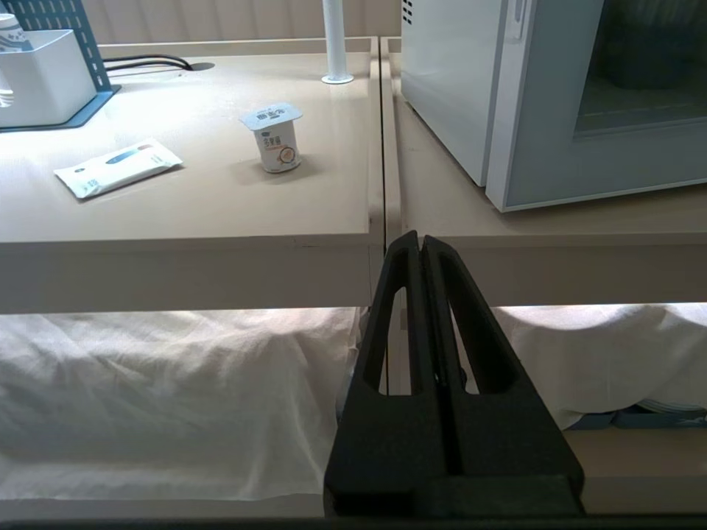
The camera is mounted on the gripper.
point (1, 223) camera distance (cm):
51
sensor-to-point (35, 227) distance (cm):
50
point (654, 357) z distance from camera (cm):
71
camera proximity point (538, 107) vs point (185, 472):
point (538, 107)
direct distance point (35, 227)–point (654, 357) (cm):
83
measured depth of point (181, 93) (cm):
84
